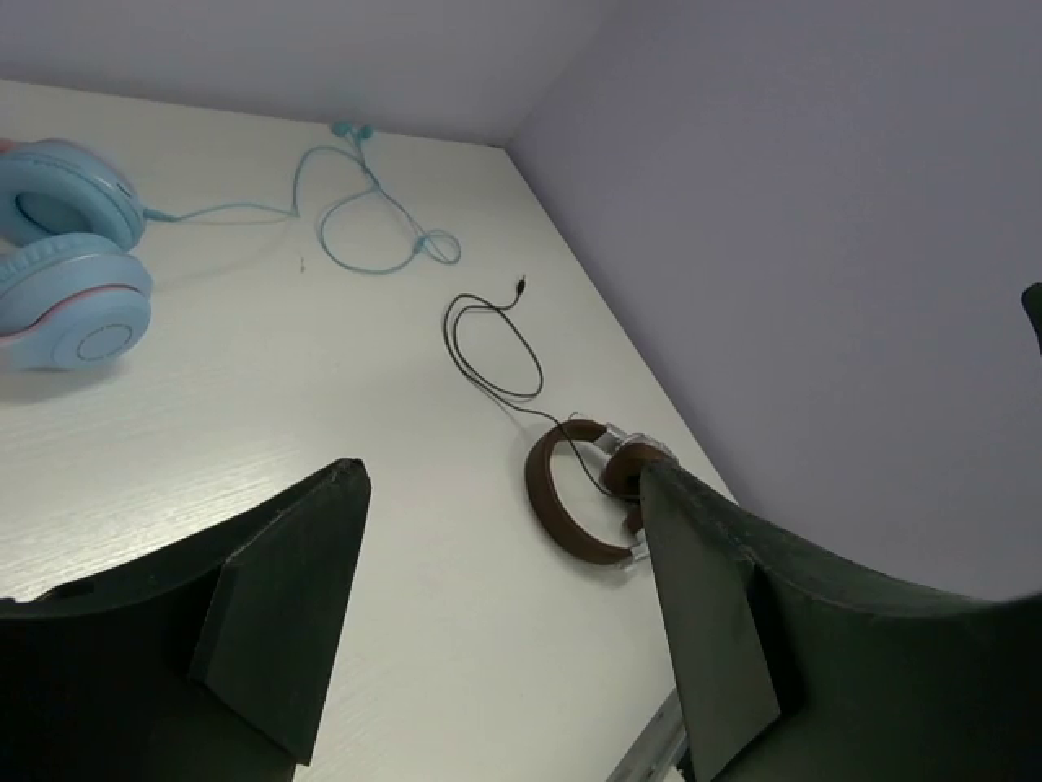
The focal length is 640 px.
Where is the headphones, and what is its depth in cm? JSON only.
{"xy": [74, 289], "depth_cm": 35.6}
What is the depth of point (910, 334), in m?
0.72
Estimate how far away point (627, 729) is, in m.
0.54
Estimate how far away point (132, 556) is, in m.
0.37
